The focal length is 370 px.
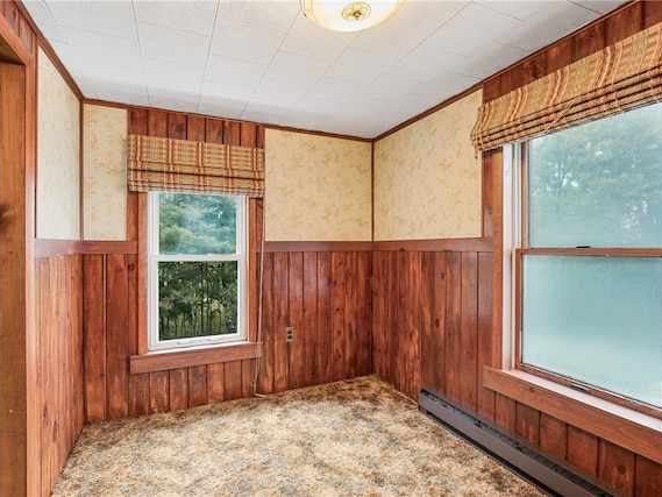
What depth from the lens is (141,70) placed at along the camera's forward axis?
7.13ft

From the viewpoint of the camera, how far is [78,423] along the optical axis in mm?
2410

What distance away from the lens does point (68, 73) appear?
85.7 inches

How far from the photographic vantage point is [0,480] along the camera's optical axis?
5.08 feet

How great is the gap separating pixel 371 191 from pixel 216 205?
148 centimetres

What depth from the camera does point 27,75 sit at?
63.9 inches

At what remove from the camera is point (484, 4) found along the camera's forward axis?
1587 millimetres

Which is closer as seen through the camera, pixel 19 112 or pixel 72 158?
pixel 19 112

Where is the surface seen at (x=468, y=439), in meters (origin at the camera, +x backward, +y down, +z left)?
(-2.33, 1.20, -0.86)

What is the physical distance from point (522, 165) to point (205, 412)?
9.15ft

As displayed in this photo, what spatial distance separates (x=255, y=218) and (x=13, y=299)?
1.78 meters

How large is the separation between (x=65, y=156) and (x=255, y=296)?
1.64 m

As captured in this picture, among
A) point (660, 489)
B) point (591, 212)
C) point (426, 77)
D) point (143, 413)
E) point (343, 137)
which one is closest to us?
point (660, 489)

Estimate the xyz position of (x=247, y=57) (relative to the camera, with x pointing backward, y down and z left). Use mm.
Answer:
(-2045, -1066, 469)

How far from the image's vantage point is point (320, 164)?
3378 millimetres

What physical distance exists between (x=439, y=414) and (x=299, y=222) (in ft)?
6.18

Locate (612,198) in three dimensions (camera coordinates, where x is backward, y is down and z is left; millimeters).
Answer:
(-1801, -242, -1360)

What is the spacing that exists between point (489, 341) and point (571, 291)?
579mm

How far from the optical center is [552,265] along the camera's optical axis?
82.0 inches

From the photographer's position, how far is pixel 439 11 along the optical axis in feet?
5.37

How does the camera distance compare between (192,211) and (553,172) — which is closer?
(553,172)

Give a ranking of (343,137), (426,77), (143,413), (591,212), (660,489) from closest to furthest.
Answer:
(660,489) < (591,212) < (426,77) < (143,413) < (343,137)

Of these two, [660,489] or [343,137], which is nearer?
[660,489]
